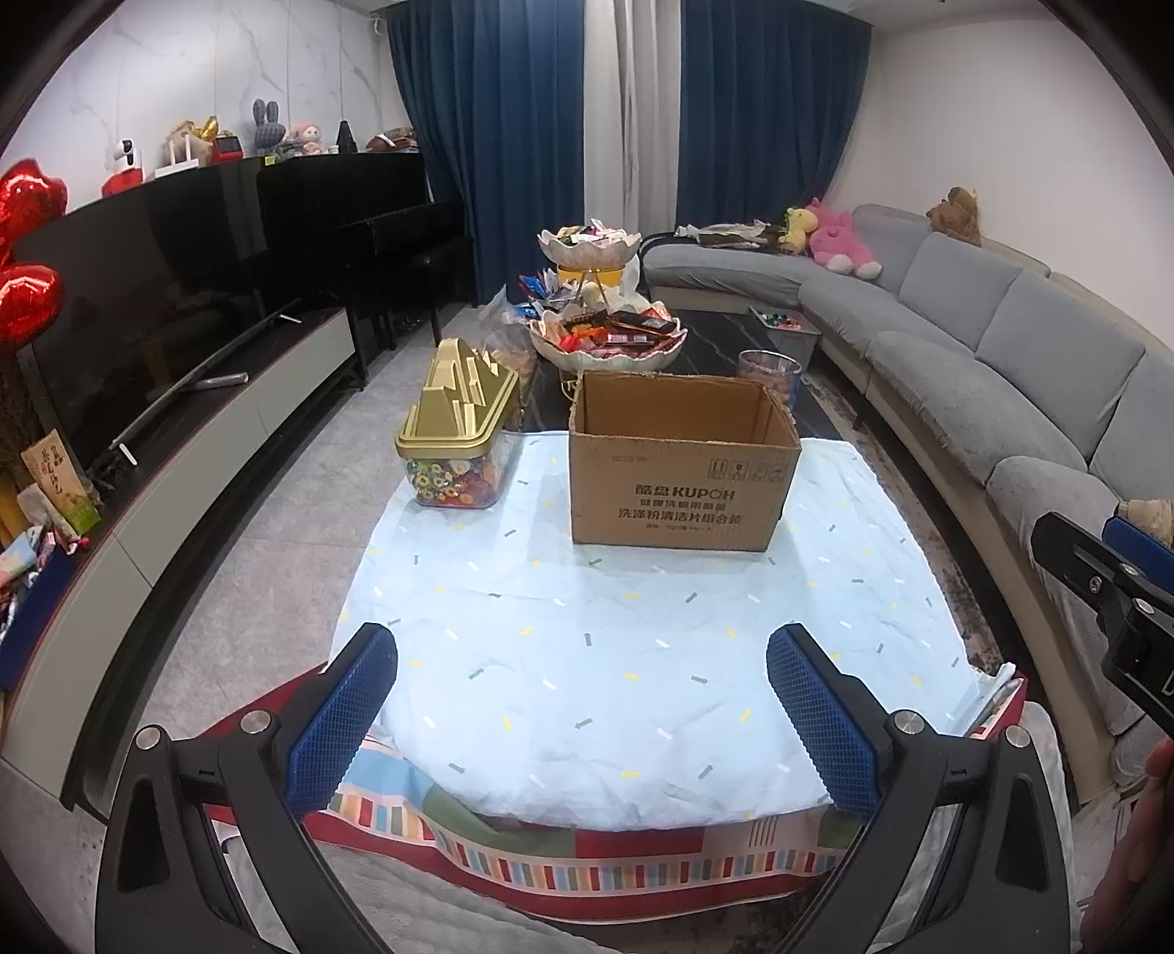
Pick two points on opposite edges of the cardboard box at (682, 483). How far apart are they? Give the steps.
Real size ≈ 20.5 cm
Opposite edges: (680, 547), (687, 376)
Apparent size = √((687 - 680)² + (547 - 376)²) = 171 px
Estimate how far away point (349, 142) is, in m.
1.441
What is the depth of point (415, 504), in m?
0.571
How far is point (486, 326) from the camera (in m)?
0.706
